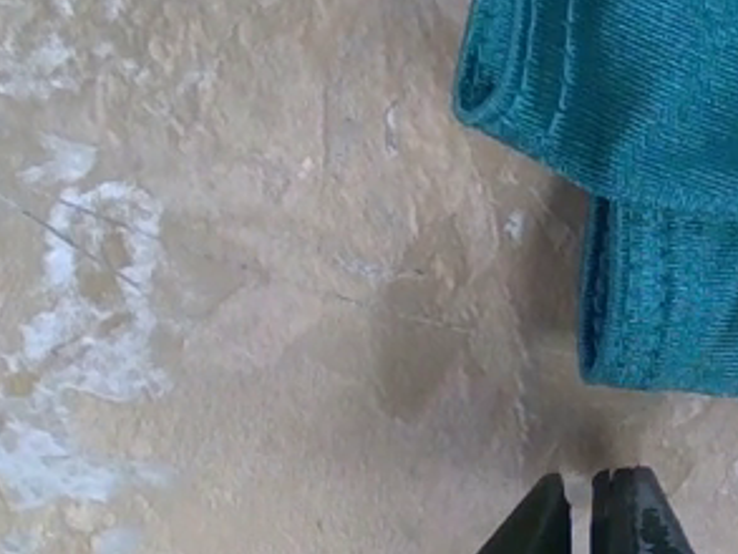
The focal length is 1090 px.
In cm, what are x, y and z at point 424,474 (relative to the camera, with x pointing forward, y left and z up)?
(15.4, -0.8, -2.8)

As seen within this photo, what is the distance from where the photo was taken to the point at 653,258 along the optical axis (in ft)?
0.402

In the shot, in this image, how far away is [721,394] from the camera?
0.475ft

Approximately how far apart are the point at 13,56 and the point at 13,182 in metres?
0.015

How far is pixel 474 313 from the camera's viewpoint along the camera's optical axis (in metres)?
0.143

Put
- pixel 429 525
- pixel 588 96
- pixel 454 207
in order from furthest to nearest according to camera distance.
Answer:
pixel 429 525 → pixel 454 207 → pixel 588 96

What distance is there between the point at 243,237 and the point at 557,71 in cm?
4.8

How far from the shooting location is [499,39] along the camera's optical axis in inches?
4.51

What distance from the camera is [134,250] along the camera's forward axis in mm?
144

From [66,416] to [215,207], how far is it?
36 mm

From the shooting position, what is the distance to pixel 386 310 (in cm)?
14.4

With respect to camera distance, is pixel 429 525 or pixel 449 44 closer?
pixel 449 44

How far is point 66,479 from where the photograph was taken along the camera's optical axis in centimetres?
15.9

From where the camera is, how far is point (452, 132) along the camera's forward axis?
13.3 cm

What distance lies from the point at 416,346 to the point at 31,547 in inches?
2.42

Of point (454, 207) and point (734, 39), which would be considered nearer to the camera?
point (734, 39)

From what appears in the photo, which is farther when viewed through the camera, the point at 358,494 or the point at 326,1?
the point at 358,494

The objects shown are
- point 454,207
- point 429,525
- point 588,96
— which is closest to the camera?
point 588,96

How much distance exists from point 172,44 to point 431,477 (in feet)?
0.216

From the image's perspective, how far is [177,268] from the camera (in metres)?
0.144

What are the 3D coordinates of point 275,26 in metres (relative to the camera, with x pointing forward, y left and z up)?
(0.131, 0.010, 0.028)

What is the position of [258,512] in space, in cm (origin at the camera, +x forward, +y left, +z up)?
(15.9, 1.4, -3.3)
